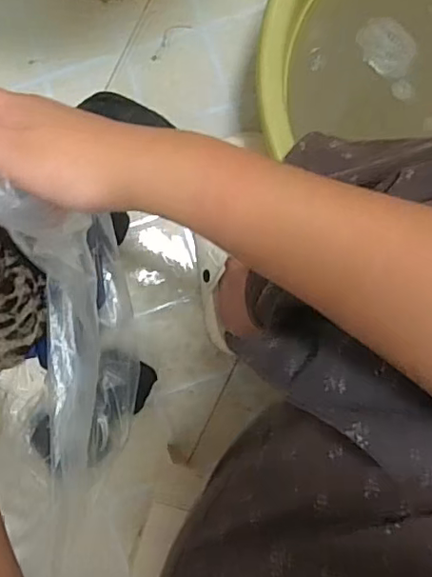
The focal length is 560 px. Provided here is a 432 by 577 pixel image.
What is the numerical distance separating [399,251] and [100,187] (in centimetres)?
13.2

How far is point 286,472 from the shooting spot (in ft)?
1.13

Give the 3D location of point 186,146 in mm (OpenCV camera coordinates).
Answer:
(-14, -63, 244)

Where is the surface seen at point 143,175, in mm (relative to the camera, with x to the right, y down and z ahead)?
(-33, -51, 248)

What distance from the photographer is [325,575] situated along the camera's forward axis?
29.5 cm

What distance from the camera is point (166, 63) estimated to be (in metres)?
0.69

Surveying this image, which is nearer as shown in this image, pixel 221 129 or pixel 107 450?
pixel 107 450

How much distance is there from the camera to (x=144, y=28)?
2.280ft

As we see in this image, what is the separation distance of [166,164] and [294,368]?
16.2 cm

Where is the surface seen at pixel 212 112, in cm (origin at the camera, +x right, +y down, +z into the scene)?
(-0.6, -22.1, 69.8)

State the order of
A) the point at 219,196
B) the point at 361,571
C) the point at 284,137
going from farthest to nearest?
the point at 284,137 > the point at 361,571 > the point at 219,196

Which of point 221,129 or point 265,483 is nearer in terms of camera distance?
point 265,483

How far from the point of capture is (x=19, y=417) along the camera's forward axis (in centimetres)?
61.1

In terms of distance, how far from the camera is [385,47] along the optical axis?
0.63 m

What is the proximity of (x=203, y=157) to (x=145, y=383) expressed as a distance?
0.47 metres

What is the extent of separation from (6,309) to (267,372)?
1.298 feet

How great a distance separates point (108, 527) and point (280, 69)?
58.3 centimetres

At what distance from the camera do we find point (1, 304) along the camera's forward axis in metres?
0.62

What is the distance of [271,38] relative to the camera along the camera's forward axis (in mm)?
555

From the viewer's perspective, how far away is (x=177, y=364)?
70.8cm

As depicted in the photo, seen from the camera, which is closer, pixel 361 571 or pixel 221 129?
pixel 361 571

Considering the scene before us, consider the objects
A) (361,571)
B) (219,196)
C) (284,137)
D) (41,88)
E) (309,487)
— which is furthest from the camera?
(41,88)
